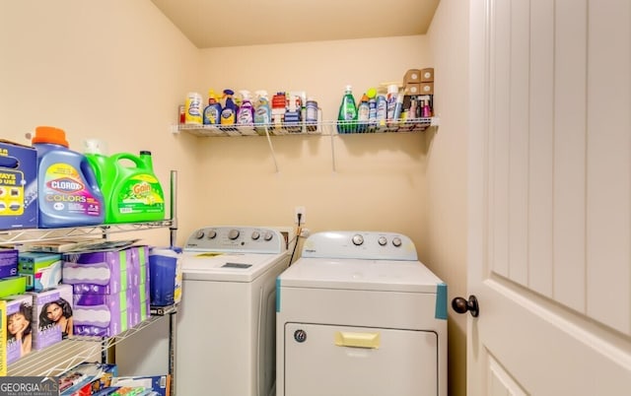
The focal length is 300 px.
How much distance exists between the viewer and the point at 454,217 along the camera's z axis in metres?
1.47

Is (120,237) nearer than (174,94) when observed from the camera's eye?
Yes

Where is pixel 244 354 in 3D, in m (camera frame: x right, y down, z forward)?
(-0.31, 0.67, 1.28)

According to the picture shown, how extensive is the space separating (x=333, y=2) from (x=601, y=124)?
1.68 metres

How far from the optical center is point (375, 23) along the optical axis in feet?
6.48

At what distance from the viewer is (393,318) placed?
4.14ft

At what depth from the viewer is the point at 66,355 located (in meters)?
1.21

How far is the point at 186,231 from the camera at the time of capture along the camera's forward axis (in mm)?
2154

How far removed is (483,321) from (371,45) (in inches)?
76.1

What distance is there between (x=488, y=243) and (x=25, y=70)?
5.58 feet

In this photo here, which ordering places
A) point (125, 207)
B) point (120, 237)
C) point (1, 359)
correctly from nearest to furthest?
point (1, 359), point (125, 207), point (120, 237)

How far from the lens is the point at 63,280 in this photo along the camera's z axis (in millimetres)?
901

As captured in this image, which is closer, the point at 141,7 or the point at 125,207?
the point at 125,207

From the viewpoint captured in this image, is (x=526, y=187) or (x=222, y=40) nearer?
(x=526, y=187)

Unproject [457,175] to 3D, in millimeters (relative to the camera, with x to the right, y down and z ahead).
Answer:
(672, -105, 1413)

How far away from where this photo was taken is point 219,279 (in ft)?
4.29

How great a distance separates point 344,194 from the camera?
218cm

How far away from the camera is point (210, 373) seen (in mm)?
1312

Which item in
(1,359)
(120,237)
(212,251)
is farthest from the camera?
(212,251)

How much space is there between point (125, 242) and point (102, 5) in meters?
1.15

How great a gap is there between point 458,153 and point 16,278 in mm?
1637

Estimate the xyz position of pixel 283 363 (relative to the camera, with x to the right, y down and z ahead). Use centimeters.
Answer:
(-14, 74, 133)

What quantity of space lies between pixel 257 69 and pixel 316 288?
1.72 meters
